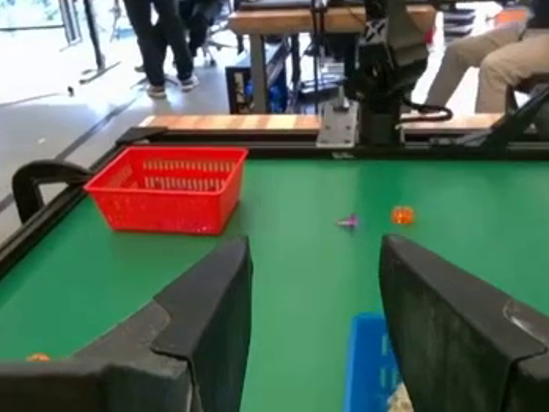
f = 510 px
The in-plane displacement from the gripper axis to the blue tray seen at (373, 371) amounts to 0.058 metres right and 0.179 metres down.
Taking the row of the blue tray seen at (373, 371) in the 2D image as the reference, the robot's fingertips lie above it.
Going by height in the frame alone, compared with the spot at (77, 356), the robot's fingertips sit higher.
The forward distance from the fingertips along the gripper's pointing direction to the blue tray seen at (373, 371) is 0.168 metres.
